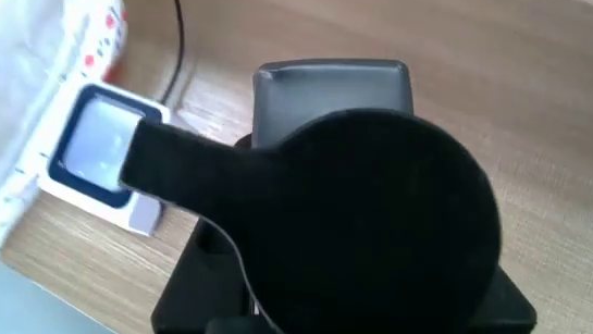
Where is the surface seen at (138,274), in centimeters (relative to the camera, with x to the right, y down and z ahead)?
(-14.6, 10.0, 32.2)

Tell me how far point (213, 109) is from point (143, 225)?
0.13 metres

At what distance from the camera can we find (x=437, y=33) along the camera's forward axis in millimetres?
375

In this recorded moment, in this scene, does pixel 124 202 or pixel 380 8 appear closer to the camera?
pixel 124 202

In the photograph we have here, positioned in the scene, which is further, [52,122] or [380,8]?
[380,8]

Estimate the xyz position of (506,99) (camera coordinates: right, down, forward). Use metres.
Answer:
(0.204, -0.066, 0.349)

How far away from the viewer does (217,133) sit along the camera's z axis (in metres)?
0.35

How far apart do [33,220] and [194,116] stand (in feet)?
0.62

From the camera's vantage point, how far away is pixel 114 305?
31.6 centimetres

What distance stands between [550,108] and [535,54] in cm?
5.9

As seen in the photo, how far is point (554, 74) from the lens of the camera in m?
0.35

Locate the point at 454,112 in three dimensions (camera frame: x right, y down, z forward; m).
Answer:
(0.153, -0.053, 0.348)

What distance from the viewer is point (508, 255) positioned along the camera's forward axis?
0.31 m

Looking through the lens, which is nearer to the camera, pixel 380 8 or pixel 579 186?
pixel 579 186

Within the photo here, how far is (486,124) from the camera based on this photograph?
342 millimetres

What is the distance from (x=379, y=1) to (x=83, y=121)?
0.32 m

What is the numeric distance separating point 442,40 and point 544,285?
0.810ft

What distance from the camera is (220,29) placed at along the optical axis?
38.9cm

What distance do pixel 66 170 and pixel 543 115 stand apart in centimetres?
43.5

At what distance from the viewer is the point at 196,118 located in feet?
1.18

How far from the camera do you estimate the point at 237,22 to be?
0.39m
